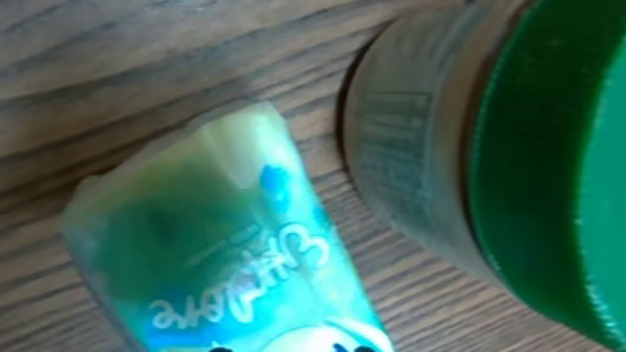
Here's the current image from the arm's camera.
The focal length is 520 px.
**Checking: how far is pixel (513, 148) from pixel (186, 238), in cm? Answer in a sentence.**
The distance is about 6.1 cm.

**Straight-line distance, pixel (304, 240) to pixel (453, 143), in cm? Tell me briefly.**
3.6 cm or so.

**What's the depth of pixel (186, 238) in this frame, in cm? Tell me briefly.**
Close to 10.0 cm.

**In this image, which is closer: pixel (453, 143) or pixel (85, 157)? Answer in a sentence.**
Pixel (453, 143) is in front.

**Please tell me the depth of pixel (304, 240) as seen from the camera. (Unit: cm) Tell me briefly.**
10.6 cm from the camera.

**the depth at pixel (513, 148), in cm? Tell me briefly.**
Around 7.4 cm.

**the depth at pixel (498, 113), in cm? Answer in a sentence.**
The depth is 7.8 cm.

